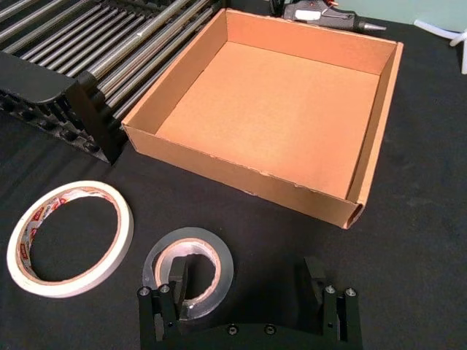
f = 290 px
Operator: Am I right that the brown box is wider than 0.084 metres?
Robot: Yes
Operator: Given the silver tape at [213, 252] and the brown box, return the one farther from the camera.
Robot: brown box
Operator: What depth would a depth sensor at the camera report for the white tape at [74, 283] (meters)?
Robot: 0.197
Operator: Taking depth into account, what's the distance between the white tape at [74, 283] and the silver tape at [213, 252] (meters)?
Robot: 0.099
